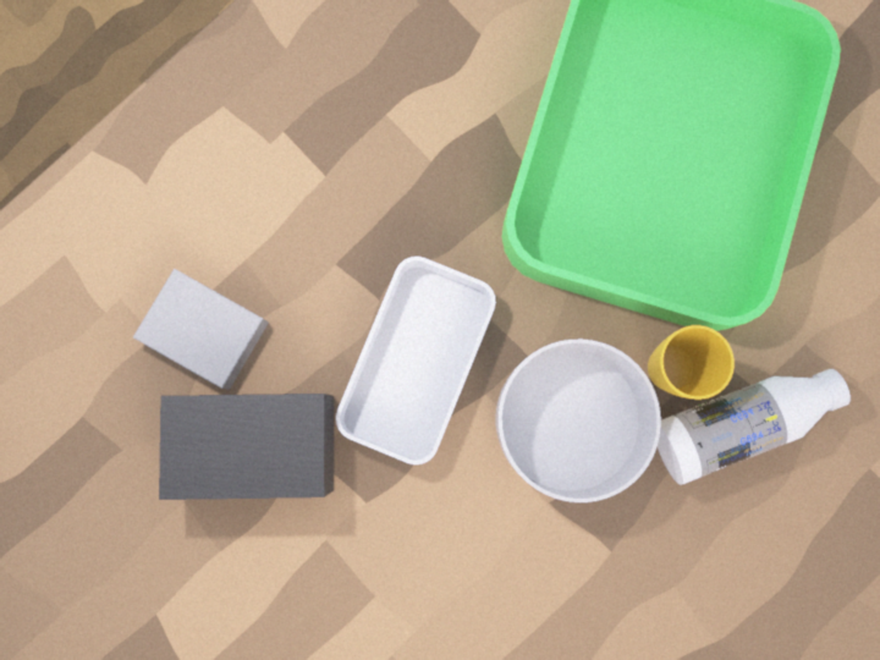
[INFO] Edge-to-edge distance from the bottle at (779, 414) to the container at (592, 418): 0.2 inches
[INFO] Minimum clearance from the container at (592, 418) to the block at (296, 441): 5.0 inches
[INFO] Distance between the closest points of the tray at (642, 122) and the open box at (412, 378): 1.2 inches
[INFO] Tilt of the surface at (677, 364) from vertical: 90°
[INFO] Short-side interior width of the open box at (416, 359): 3.0 inches
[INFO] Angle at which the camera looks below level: 84°
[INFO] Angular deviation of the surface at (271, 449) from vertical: 90°
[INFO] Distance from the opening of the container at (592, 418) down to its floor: 2.1 inches
